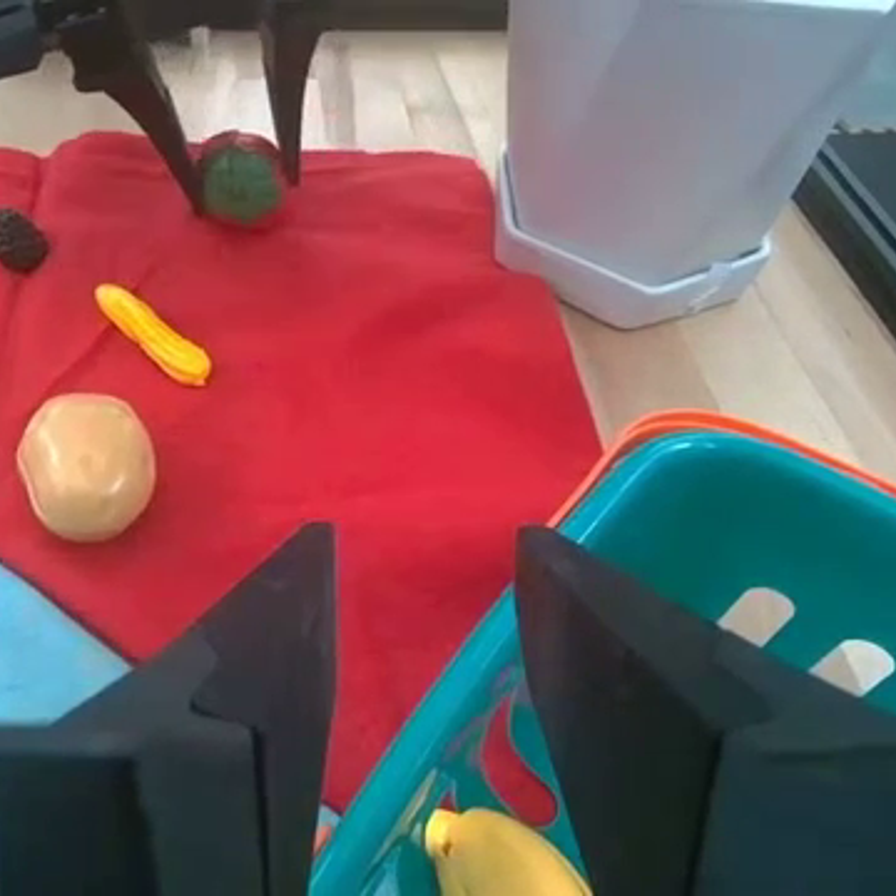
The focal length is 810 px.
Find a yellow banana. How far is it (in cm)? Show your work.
Position in the image: (494, 857)
Opposite edges: (429, 852), (558, 852)
Span in the image = 558 − 429 = 129 px
Physical span ≈ 3.3 cm
Depth = focal length × physical span / span in the image = 810 × 3.3 / 129 = 20.7 cm
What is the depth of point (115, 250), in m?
0.36
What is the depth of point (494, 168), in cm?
42.2
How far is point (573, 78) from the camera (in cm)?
28.9
